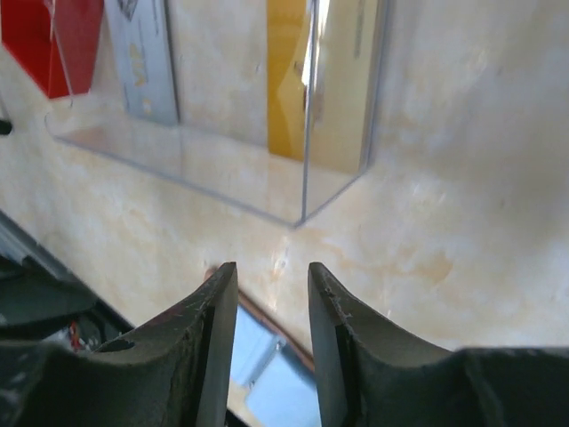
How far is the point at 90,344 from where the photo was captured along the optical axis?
0.550 meters

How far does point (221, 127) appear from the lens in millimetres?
243

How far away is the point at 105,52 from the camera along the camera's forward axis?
28.0 centimetres

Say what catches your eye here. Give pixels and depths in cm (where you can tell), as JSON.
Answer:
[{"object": "pale card", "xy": [142, 61], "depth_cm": 25.7}, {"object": "yellow card", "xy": [296, 79], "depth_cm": 19.6}, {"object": "red tray", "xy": [52, 40]}]

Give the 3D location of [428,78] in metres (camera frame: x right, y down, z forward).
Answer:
(0.061, -0.057, 0.162)

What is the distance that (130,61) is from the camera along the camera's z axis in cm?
26.5

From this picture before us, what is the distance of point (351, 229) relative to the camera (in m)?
0.215

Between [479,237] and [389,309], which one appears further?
[389,309]

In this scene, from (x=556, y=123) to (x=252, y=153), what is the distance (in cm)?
15.3

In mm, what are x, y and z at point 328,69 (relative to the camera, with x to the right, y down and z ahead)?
(21, -69, 186)

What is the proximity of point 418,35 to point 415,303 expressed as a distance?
0.441 ft

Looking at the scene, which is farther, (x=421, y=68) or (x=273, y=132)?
(x=273, y=132)

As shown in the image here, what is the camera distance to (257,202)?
25.0 cm

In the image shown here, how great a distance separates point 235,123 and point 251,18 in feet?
0.196

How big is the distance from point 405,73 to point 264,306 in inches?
7.58

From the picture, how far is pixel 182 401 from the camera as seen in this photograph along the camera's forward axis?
0.221 ft

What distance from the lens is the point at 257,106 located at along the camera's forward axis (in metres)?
0.219

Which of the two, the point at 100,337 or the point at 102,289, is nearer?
the point at 102,289
